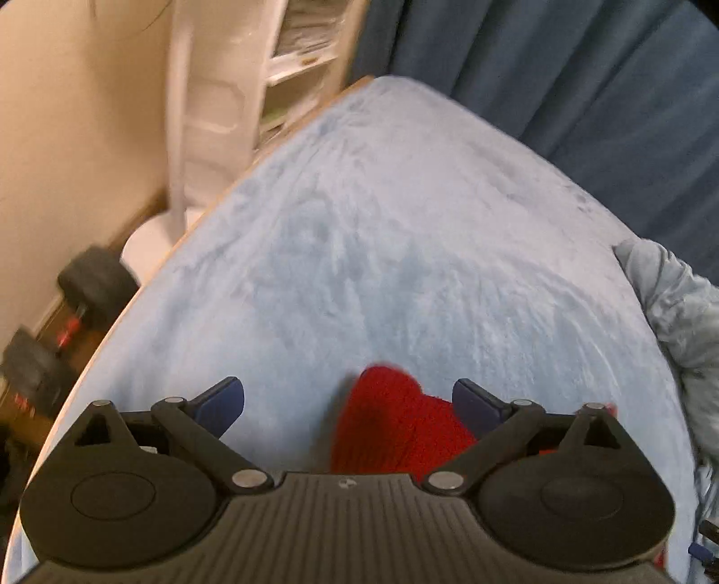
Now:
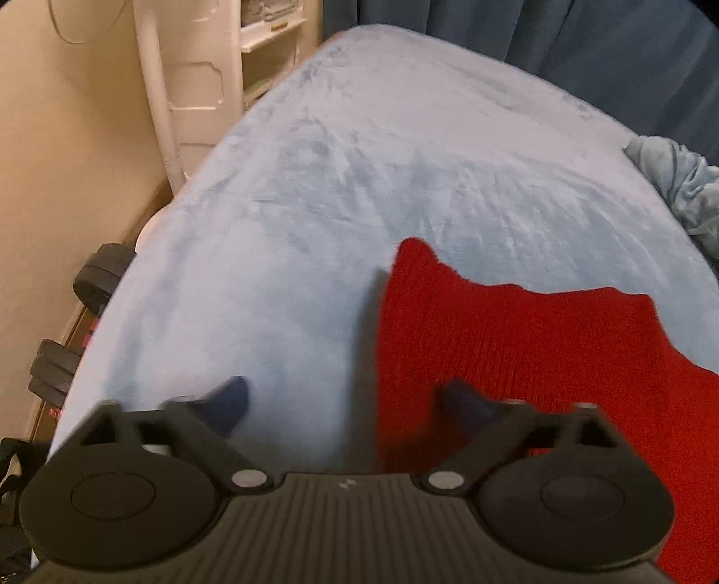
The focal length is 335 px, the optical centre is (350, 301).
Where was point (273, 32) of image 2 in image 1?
[302, 66]
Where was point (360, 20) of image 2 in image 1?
[390, 68]
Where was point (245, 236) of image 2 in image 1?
[236, 315]
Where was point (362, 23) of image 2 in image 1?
[391, 72]
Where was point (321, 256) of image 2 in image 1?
[302, 352]
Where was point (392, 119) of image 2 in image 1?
[396, 202]
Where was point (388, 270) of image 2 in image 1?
[359, 375]
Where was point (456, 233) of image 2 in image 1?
[429, 341]
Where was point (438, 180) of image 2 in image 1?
[425, 282]
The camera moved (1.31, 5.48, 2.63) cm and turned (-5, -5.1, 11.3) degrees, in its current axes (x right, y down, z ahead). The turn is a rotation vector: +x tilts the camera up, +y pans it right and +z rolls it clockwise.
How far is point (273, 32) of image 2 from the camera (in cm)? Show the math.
Same point in image 1: (302, 66)
Lens distortion: too large to triangulate
Depth by eye ≈ 62.2 cm
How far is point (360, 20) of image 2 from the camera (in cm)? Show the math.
Same point in image 1: (390, 68)
Lens distortion: too large to triangulate
Depth by eye ≈ 76.9 cm
